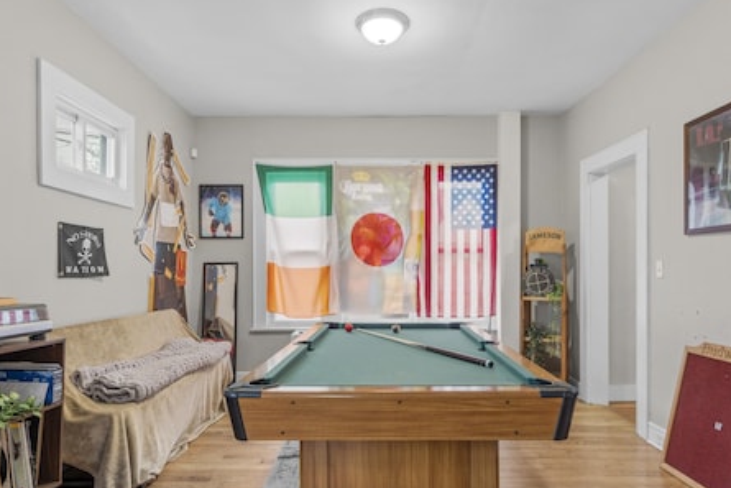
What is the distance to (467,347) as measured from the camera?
238cm

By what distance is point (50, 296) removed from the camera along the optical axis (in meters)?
2.73

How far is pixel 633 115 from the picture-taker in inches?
134

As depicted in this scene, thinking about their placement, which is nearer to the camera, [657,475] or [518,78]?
[657,475]

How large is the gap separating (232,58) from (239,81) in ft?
1.41

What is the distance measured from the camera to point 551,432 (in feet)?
4.62

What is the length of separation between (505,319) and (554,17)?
2.63m

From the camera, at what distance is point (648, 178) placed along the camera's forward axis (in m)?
3.21

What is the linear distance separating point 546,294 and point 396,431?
3.16 m

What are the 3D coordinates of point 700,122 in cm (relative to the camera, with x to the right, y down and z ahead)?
(186, -67, 268)

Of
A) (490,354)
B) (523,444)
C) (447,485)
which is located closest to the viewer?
(447,485)

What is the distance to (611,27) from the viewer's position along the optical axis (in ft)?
9.85

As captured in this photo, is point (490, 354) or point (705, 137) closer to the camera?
point (490, 354)

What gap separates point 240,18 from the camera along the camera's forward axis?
298 cm

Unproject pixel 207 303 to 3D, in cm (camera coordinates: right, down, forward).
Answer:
(-150, 58, 465)

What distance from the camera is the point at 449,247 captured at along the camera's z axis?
4678 millimetres

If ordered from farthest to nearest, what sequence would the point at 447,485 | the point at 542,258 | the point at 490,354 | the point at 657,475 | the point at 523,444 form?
the point at 542,258 → the point at 523,444 → the point at 657,475 → the point at 490,354 → the point at 447,485

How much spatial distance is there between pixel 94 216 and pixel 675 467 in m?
3.81

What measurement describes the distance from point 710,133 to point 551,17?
43.6 inches

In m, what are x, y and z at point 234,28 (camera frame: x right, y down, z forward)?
(-0.80, -1.31, 3.10)

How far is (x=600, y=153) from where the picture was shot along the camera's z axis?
384 centimetres

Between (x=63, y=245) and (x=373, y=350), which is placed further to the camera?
(x=63, y=245)

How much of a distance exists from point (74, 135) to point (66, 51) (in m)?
0.52
